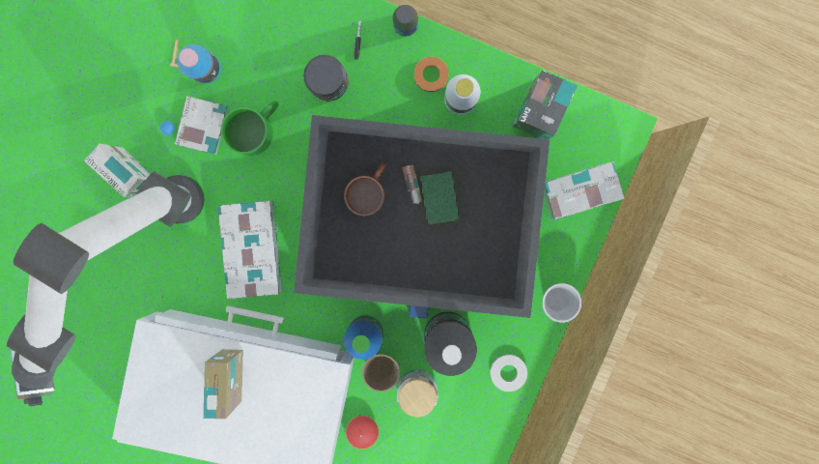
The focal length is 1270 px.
the mug at x=365, y=193 depth estimate	234 cm
depth to the bottle at x=198, y=64	220 cm
direct distance the sponge at x=439, y=197–the can at x=325, y=77	30 cm
3D distance between the bottle at x=198, y=64 and the mug at x=365, y=193	39 cm
viewer distance to the sponge at x=439, y=197	231 cm
camera-to-point x=78, y=320 distance	236 cm
